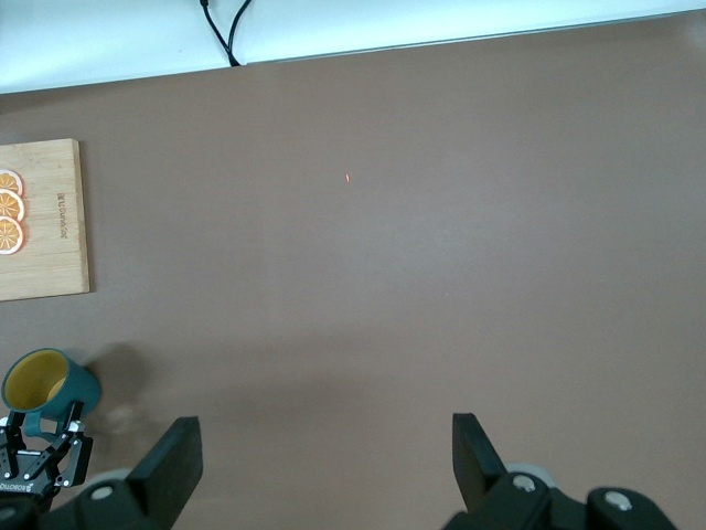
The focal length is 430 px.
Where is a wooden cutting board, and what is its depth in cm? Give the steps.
Pixel: (50, 264)
Endpoints: (33, 142), (45, 296)
Size in the image = sqrt((45 - 33)^2 + (296 - 142)^2) = 154 px
Real size: about 23.7 cm
Depth = focal length * real size / size in the image = 430 * 23.7 / 154 = 66.2 cm
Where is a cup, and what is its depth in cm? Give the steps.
Pixel: (45, 381)
Endpoints: (22, 357), (66, 413)
Size in the image = sqrt((66 - 22)^2 + (413 - 357)^2) = 71 px
Real size: about 9.7 cm
Depth = focal length * real size / size in the image = 430 * 9.7 / 71 = 58.7 cm
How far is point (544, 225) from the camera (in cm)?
63.3
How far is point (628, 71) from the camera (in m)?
0.636
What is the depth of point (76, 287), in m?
0.642
